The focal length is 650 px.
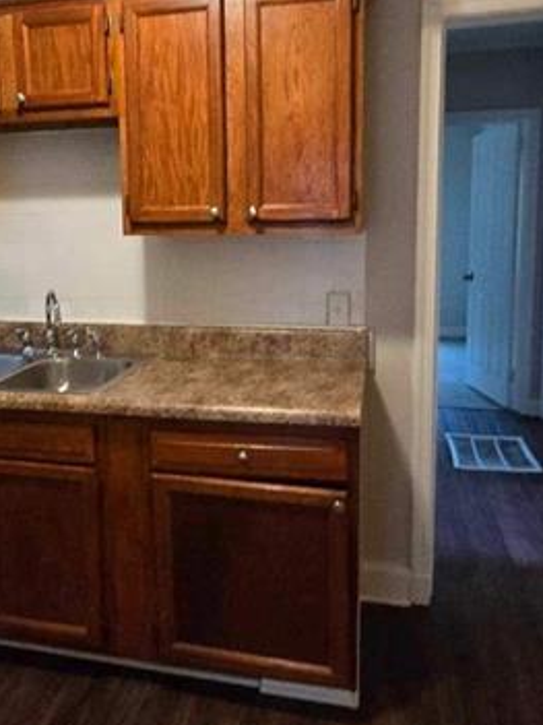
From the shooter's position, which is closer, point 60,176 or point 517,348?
point 60,176

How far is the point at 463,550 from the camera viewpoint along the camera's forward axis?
3.02m

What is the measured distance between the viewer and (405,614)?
2572 millimetres

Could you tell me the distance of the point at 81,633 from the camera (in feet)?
7.06

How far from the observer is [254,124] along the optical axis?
6.55ft

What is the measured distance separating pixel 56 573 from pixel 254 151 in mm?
1498

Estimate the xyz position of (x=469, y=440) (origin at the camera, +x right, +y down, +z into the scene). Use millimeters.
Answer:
(1260, 473, 4375)

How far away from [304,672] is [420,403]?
977 mm

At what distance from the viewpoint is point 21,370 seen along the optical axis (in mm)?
2388

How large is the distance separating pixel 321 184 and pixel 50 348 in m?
1.27

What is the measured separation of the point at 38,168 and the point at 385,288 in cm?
145

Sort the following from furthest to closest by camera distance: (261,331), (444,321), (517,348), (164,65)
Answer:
(444,321), (517,348), (261,331), (164,65)

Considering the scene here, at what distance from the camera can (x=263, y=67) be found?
1954mm

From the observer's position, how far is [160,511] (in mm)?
1996

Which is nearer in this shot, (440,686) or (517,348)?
(440,686)

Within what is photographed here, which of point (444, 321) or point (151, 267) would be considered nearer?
point (151, 267)

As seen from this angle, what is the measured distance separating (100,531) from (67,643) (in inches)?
16.2

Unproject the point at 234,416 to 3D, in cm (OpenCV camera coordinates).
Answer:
(-11, 14, 186)

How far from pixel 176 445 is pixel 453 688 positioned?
3.86 ft

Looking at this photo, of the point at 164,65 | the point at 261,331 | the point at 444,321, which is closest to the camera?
the point at 164,65

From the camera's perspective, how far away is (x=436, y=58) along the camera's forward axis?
86.5 inches

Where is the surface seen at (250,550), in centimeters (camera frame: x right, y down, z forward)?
(-7, 54, 197)

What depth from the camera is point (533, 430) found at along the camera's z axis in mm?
4585
